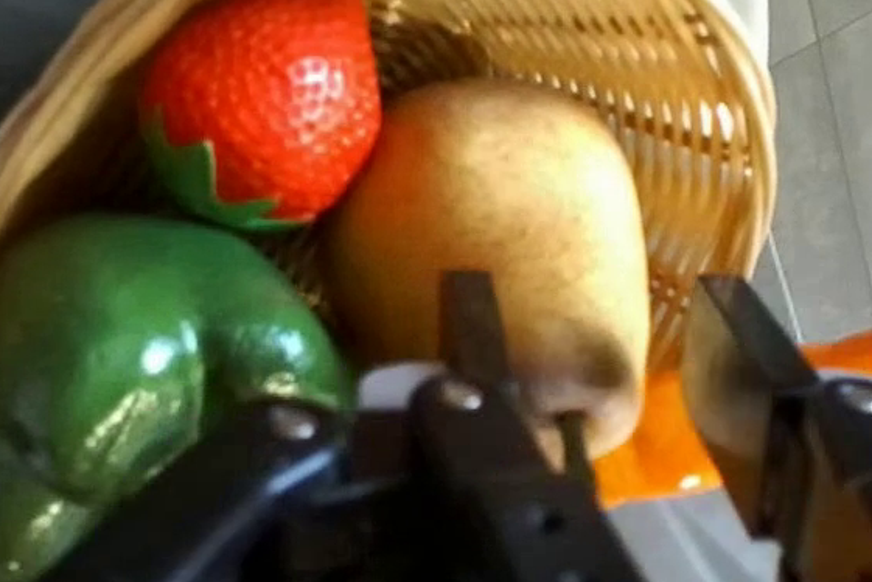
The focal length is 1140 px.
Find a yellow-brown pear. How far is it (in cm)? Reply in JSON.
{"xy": [496, 195], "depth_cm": 19.6}
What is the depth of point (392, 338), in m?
0.204
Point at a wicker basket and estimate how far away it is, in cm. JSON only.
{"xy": [694, 63], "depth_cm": 20.5}
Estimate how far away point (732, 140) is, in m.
0.213
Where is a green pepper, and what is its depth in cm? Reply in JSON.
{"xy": [101, 374], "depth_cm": 17.5}
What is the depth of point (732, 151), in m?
0.215
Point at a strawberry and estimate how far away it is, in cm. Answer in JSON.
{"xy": [272, 92], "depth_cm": 19.0}
